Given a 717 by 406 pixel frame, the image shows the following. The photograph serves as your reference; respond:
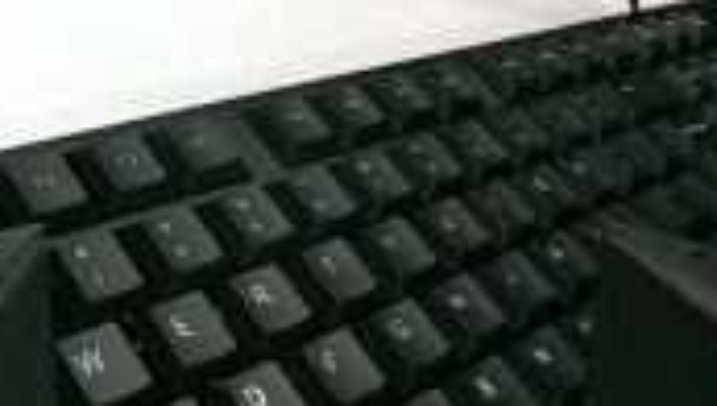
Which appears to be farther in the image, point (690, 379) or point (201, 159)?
point (201, 159)

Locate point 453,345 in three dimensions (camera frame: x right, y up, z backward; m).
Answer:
(0.019, -0.030, -0.194)

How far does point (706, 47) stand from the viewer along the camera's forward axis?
1.146ft

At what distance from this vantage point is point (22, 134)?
210 millimetres

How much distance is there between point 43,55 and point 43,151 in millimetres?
61

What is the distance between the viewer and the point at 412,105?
0.787ft

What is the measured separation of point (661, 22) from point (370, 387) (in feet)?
0.746

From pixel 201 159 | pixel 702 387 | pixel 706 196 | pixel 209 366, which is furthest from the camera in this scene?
pixel 706 196

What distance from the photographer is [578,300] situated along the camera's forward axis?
22.2cm

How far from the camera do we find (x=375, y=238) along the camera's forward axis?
200 millimetres

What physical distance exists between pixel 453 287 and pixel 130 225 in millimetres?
71

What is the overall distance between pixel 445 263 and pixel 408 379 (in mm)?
38

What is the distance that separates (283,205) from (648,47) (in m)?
0.174

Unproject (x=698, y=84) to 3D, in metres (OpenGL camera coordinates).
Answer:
(0.112, 0.039, -0.318)

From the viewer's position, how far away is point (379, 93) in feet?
0.788

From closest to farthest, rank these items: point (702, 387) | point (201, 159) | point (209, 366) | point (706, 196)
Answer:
point (702, 387), point (209, 366), point (201, 159), point (706, 196)

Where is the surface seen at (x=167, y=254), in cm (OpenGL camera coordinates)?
(-3.8, -1.0, -17.3)

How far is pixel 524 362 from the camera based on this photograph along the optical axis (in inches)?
7.69

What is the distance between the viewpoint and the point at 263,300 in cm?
17.5

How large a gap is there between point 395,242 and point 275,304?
1.47 inches

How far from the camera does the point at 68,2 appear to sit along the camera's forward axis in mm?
252

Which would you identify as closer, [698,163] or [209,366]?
[209,366]
